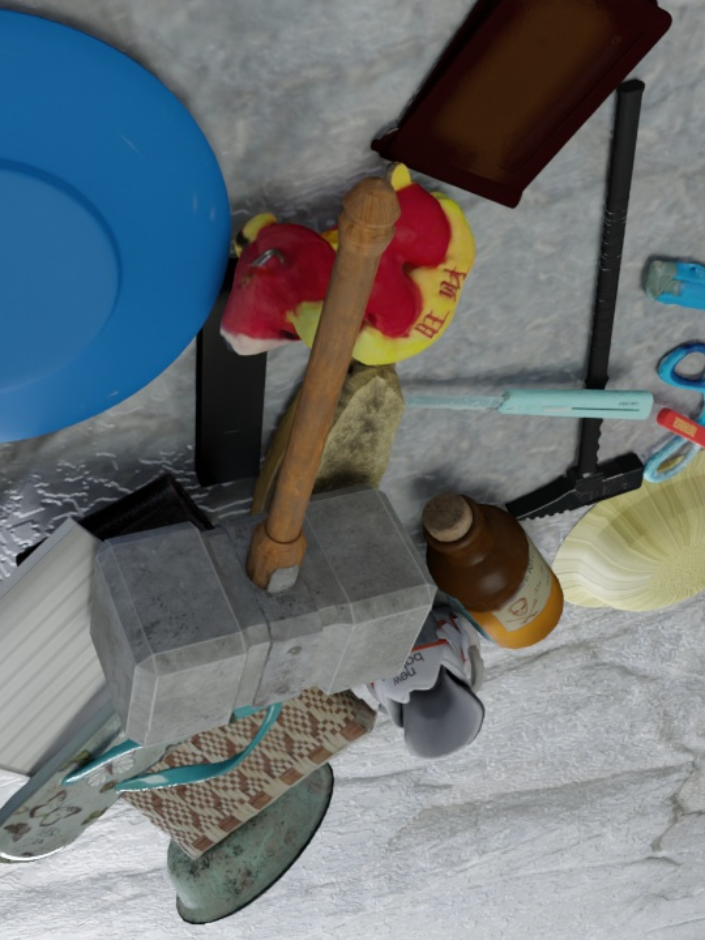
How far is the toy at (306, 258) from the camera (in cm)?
55.8
